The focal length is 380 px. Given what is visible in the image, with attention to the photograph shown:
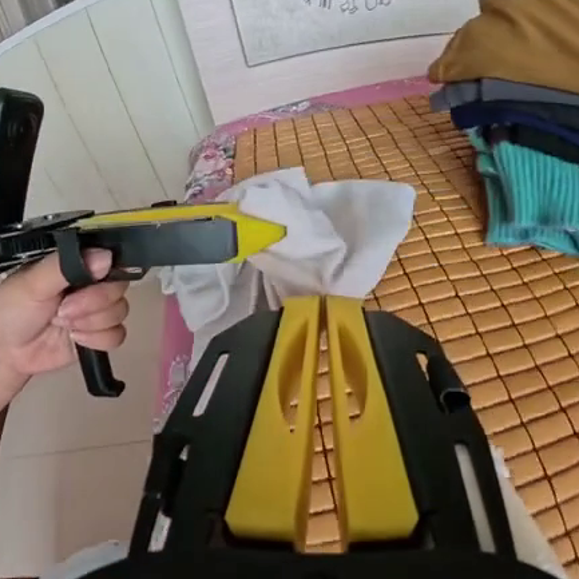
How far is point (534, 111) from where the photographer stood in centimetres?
35.3

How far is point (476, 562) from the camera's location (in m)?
0.04

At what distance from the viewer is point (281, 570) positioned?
0.152ft

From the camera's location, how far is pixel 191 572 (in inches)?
1.82

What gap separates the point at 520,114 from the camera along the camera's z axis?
369 mm

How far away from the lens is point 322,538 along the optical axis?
278mm

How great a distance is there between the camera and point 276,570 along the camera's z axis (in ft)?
0.15
